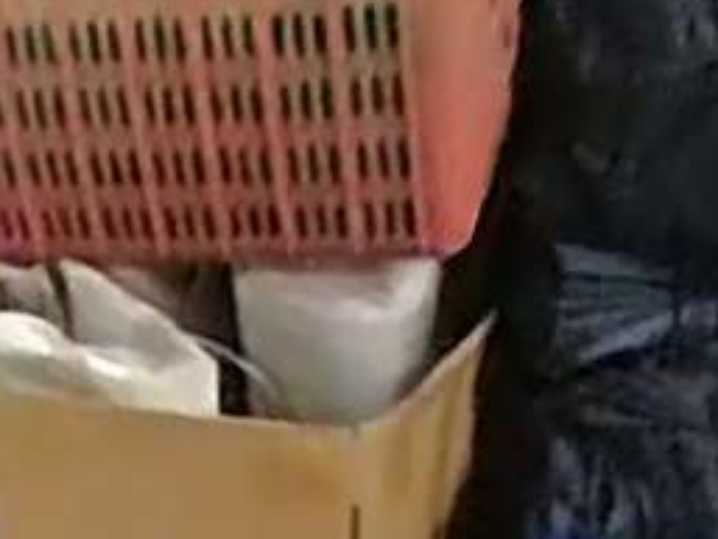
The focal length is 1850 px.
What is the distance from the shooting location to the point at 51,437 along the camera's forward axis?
4.502 feet

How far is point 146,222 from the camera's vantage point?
58.21 inches

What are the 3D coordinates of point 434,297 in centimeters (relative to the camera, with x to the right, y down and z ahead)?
(6.1, 2.3, 152.5)

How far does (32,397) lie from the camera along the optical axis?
1366 mm

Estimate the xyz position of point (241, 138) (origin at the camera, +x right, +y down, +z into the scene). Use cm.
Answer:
(-9.2, -10.2, 143.7)

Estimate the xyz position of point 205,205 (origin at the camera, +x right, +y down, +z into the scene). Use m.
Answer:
(-0.122, -0.051, 1.459)

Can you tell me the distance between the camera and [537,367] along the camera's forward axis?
1.535m

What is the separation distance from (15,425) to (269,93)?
1.051 feet

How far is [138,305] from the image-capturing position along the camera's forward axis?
150.0cm

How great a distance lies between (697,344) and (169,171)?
1.434ft

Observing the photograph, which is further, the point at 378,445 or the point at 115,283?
the point at 115,283

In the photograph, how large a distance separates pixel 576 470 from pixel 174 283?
0.371m

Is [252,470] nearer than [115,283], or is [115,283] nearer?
[252,470]

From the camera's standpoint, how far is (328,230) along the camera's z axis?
1.470 metres

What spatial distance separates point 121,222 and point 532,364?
356 millimetres

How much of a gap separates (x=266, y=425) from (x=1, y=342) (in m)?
0.214

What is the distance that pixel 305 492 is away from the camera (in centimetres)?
136.8

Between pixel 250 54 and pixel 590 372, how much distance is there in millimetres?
387

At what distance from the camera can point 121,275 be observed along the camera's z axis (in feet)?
4.995

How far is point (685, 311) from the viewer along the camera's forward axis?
57.19 inches
